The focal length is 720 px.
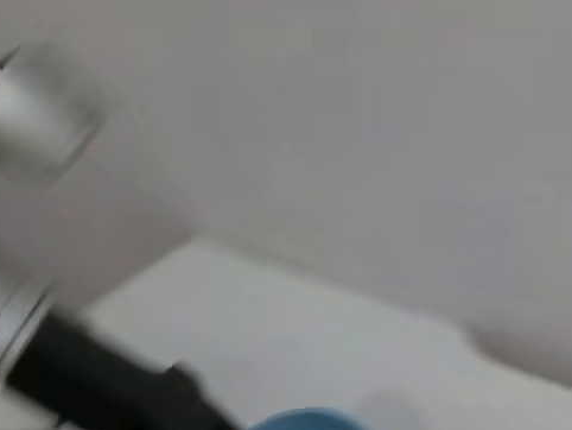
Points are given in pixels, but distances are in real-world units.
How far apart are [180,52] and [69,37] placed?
0.185 metres

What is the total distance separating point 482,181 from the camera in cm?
48.8

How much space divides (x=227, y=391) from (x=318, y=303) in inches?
5.02

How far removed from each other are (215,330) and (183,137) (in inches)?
7.71

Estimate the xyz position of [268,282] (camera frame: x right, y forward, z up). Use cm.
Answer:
(-1.8, 75.3, -7.1)

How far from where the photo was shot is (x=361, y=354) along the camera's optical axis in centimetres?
60.4

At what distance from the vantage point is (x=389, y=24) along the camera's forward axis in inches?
18.68

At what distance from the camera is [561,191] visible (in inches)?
17.70

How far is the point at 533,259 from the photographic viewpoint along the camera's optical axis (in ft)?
1.623

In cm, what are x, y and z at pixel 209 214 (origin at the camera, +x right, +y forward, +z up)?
(-8.2, 77.1, 0.1)

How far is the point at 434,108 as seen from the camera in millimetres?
483

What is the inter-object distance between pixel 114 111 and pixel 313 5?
0.339m

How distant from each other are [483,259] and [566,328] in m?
0.073

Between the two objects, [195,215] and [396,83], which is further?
[195,215]

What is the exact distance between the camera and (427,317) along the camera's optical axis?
24.08 inches

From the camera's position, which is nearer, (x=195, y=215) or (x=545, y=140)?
(x=545, y=140)

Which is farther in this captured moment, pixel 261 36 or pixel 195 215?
pixel 195 215

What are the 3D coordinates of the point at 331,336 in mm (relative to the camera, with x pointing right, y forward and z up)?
(41, 640, -109)

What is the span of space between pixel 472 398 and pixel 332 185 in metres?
0.200

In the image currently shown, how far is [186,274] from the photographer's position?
829 mm

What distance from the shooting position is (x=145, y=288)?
0.839m
